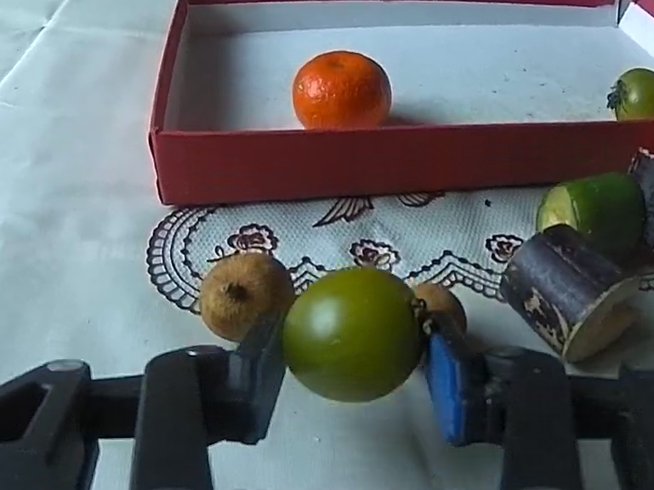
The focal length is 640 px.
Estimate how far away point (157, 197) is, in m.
0.250
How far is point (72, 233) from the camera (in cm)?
22.7
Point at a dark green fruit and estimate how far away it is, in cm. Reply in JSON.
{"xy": [642, 93], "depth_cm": 29.8}
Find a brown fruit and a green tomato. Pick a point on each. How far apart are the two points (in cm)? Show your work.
Brown fruit: pixel (246, 285), depth ≈ 18.3 cm
Green tomato: pixel (349, 331), depth ≈ 12.7 cm
Offset across the image ≈ 3.1 cm
Depth offset = 18.3 − 12.7 = 5.6 cm
Straight-line distance = √(offset across the image² + depth offset²) = √(3.1² + 5.6²) = 6.4 cm
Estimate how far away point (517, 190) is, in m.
0.270
